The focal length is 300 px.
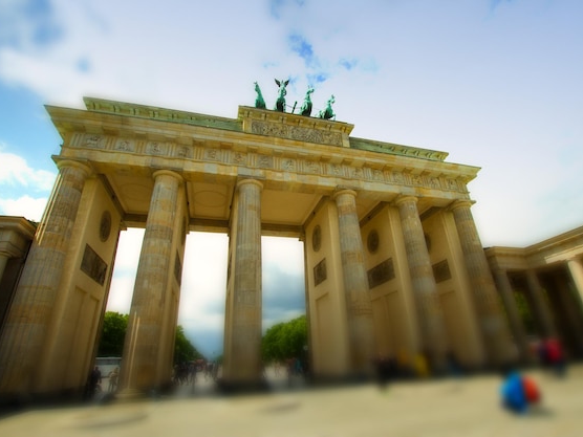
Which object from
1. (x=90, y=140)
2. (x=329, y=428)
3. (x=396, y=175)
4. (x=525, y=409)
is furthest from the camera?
(x=396, y=175)

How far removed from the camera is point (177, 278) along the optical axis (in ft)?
57.2

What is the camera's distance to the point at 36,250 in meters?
12.0

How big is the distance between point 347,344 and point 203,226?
12.7m

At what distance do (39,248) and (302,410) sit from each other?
11.9m

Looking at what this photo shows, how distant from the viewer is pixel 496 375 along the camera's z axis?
574 centimetres

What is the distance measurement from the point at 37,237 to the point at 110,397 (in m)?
7.02

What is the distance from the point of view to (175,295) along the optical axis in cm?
1678

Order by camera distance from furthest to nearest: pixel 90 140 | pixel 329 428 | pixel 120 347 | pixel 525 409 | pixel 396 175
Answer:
pixel 120 347 → pixel 396 175 → pixel 90 140 → pixel 329 428 → pixel 525 409

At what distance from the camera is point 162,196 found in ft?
47.0

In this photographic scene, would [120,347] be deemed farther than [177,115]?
Yes

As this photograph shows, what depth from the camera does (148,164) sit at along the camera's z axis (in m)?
14.9

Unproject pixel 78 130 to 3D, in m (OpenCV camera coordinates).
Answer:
(-10.25, -4.25, 14.87)

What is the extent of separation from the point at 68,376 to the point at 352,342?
12.5 metres

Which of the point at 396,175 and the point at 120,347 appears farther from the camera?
the point at 120,347

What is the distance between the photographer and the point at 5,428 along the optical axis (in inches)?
265

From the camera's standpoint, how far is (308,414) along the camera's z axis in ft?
19.7

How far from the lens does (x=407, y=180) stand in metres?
18.6

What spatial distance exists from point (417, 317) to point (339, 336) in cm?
412

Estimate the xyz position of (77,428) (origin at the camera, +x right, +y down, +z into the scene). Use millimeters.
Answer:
(-4339, 4245, 6269)

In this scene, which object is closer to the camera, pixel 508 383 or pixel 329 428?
pixel 508 383

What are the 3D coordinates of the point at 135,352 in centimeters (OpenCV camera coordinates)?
(-563, 486, 1117)

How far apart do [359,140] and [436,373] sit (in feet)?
44.4
